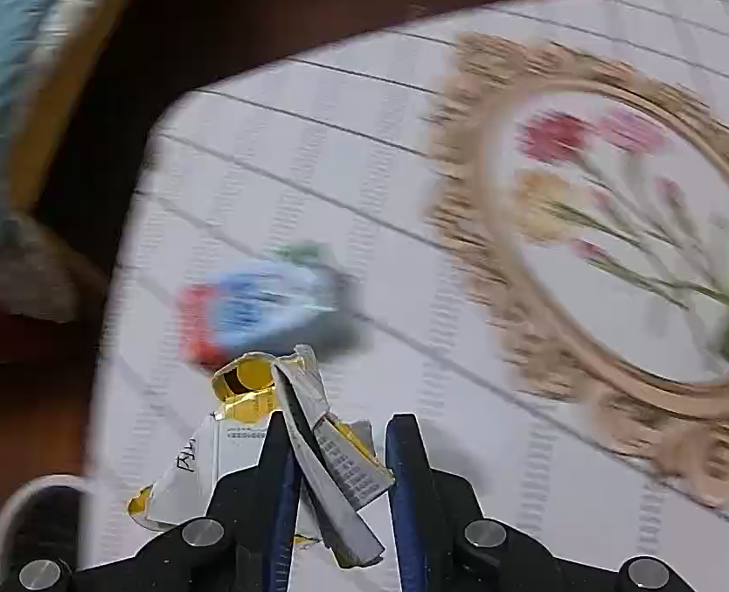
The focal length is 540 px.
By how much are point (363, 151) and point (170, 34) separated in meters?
1.45

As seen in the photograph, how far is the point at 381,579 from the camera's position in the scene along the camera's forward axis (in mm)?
225

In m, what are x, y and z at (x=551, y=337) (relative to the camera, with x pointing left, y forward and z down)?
(-0.093, 0.257, 0.020)

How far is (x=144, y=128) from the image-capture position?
1.23 metres

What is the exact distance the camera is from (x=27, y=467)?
850mm

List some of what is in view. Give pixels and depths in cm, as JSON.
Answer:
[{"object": "white checked cloth", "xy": [614, 515], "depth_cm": 20.8}]

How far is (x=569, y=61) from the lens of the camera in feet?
1.12

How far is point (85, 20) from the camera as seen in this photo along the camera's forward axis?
780 millimetres

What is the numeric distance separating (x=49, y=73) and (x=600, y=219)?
81.0cm

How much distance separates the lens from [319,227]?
33.4cm

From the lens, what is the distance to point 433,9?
1127mm

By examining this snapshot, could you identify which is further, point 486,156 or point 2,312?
point 2,312

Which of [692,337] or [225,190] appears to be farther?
[225,190]

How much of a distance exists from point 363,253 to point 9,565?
0.56 meters

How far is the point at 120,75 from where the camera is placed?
143.0 centimetres

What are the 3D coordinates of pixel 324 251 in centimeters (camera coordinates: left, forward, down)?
(2.4, 32.4, -2.7)

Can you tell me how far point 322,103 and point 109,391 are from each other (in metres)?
0.26

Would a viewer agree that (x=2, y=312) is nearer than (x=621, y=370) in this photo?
No
